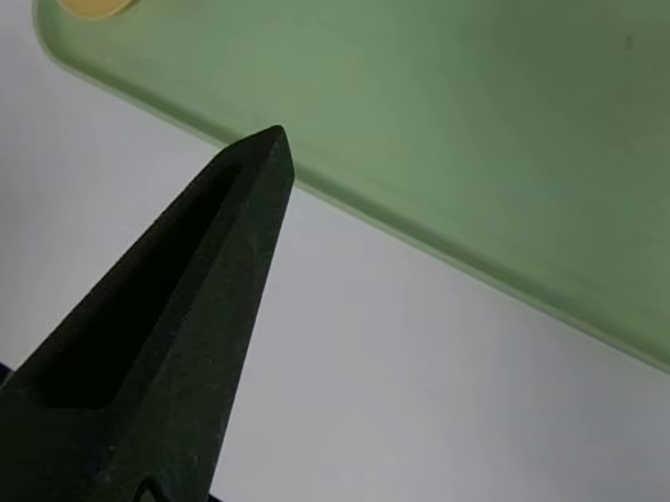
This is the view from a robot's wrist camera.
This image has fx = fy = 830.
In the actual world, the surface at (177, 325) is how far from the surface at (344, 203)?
28.5 centimeters
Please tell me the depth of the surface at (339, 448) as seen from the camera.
37.2 centimeters
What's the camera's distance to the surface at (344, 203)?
37.2 centimeters
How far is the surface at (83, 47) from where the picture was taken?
43.3 centimeters
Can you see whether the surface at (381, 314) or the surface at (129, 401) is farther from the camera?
the surface at (381, 314)
